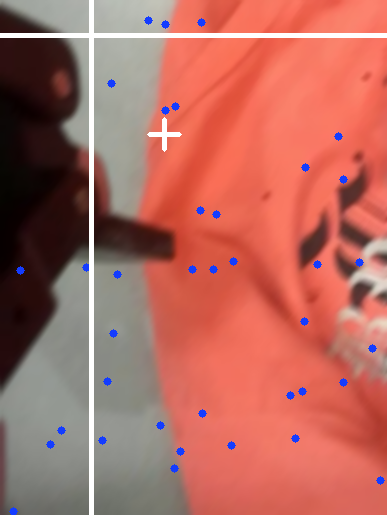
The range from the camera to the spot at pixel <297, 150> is nine inches.
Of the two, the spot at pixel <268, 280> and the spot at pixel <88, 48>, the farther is the spot at pixel <88, 48>.
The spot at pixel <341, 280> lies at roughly nine inches from the camera.
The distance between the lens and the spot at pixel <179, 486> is ten inches.
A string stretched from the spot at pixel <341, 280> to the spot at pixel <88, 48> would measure six inches.
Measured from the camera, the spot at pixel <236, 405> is nine inches away.
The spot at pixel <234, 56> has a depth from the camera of nine inches.
